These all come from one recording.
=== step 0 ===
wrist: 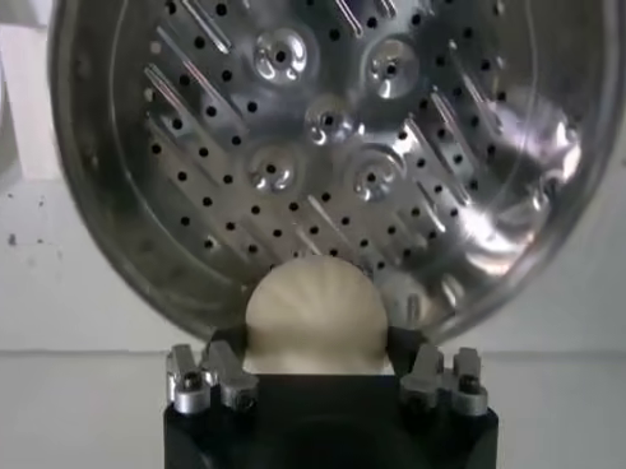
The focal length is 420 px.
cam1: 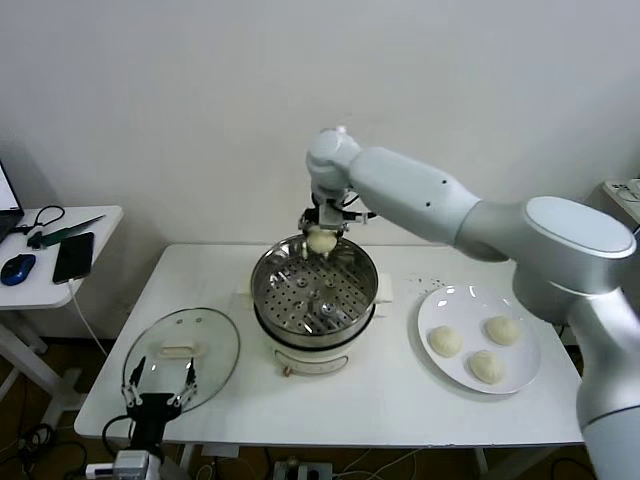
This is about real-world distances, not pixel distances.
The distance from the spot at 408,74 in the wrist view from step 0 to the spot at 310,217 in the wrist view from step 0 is 12 cm.
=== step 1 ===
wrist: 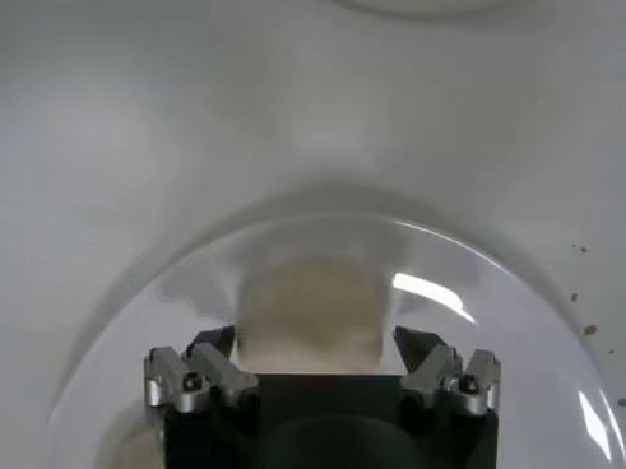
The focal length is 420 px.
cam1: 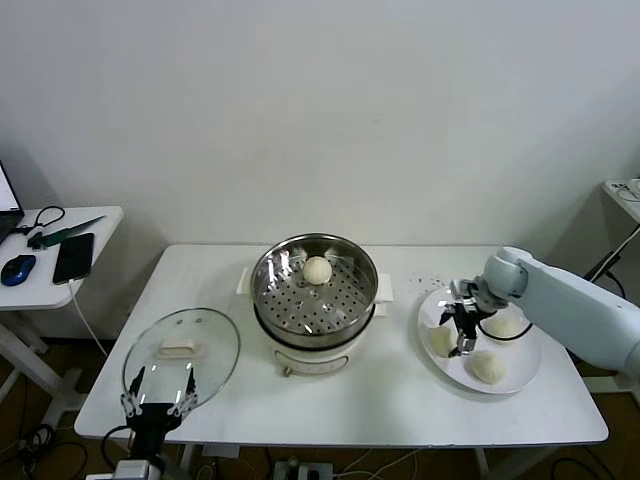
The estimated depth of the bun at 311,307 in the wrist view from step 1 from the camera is 24 cm.
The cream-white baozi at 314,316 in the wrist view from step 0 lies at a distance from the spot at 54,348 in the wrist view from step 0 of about 44 cm.
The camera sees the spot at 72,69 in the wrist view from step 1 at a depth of 25 cm.
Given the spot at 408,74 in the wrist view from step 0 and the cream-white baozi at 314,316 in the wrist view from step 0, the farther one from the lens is the spot at 408,74 in the wrist view from step 0.
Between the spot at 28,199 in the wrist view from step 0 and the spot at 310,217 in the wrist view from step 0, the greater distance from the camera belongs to the spot at 28,199 in the wrist view from step 0.
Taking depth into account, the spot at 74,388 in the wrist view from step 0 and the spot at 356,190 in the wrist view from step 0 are 40 cm apart.
